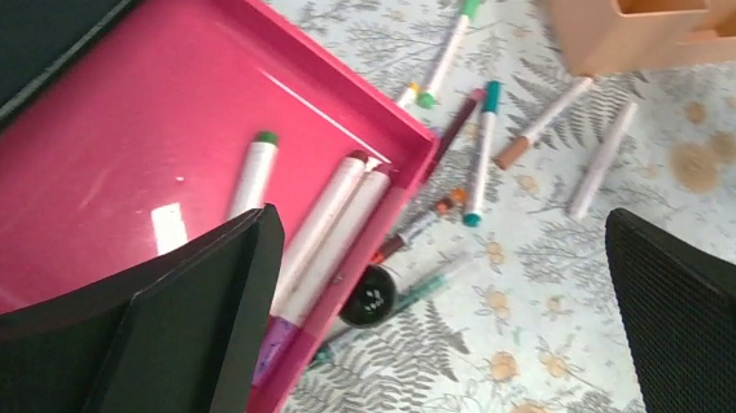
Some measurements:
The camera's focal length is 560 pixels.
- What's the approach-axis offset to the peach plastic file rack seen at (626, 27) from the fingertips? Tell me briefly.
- 25.8 cm ahead.
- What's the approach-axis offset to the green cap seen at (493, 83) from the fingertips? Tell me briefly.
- Something like 24.9 cm.
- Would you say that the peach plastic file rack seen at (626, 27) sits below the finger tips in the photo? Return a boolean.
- False.
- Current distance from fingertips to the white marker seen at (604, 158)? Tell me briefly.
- Close to 32.7 cm.
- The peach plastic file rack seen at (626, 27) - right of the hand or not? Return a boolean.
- true
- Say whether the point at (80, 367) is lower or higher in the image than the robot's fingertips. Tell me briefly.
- The point at (80, 367) is lower in the image.
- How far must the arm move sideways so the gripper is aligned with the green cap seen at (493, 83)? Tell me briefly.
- 3.8 cm to the right to line up with the green cap seen at (493, 83).
